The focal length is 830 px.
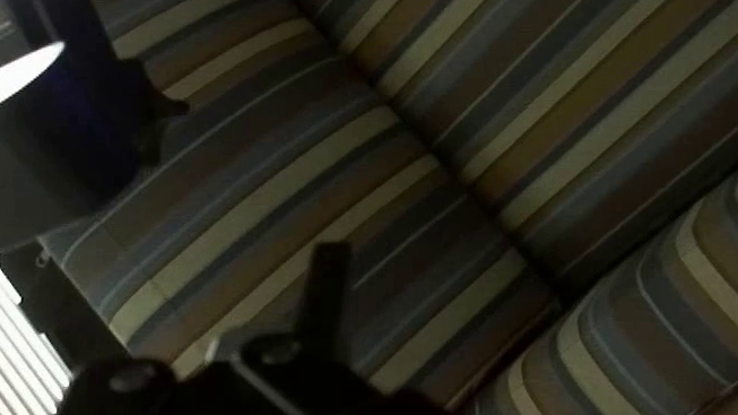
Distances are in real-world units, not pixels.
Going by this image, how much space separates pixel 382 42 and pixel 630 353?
1.525 ft

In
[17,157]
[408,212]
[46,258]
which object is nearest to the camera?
[17,157]

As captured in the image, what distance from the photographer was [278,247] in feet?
2.727

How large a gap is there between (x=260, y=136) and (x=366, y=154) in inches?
4.49

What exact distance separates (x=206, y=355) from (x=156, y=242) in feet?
0.405

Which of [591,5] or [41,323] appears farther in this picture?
[41,323]

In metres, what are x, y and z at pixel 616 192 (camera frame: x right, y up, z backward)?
(0.272, 0.016, -0.892)

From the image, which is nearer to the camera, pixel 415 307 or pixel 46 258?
pixel 415 307

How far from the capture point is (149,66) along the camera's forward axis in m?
0.883

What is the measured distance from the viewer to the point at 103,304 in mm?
836

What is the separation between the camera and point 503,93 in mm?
924

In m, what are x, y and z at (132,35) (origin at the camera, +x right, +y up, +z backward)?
(-0.250, 0.183, -0.898)

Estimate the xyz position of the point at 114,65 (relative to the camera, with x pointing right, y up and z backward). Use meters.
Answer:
(-0.098, 0.056, -0.329)

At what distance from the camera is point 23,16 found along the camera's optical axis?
0.315 meters

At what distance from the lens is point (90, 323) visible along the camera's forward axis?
49.38 inches

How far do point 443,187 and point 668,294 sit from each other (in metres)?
0.296

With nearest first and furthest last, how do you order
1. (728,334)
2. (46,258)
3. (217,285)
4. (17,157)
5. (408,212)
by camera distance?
1. (17,157)
2. (728,334)
3. (217,285)
4. (408,212)
5. (46,258)

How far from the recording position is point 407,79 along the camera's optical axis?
974 millimetres

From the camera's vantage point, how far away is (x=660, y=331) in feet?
2.331

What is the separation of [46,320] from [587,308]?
0.863 m

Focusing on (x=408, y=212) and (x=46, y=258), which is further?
(x=46, y=258)

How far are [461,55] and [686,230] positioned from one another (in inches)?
13.41

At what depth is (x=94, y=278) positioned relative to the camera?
83.8 cm
